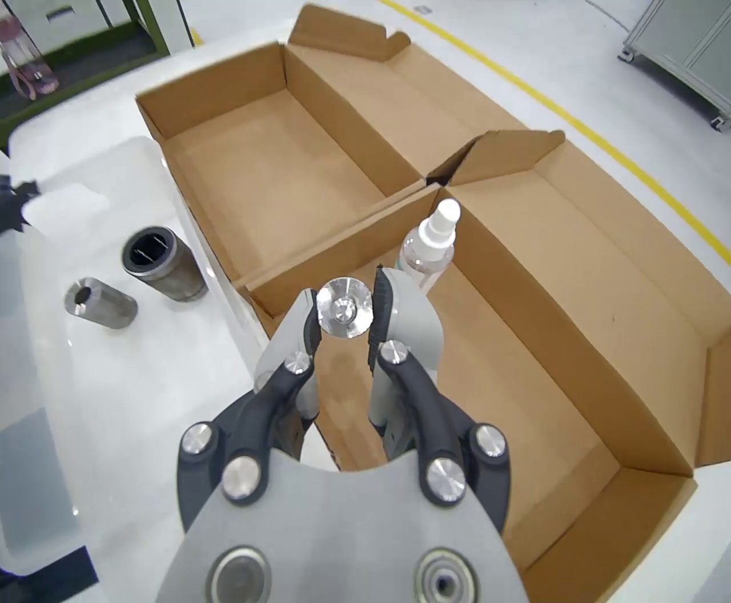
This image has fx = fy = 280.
> depth of the spot at (634,376)
20.3 cm
> What margin of depth does the smaller grey metal bushing at (101,305) have over the small spray bottle at (430,245)?
5.7 cm
> Which is nearest the camera out of the spot at (60,247) and the dark cylindrical sleeve at (161,266)?
The dark cylindrical sleeve at (161,266)
> Distance of the spot at (338,47) from camera < 80 cm?
Yep
> Which is further into the scene, the spot at (404,74) or the spot at (245,254)?
The spot at (404,74)
> Estimate the true distance between the spot at (634,376) and the dark cylindrical sleeve at (161,266).
40.6 cm
> How far does the camera sit from the spot at (494,84)?
148.3 cm
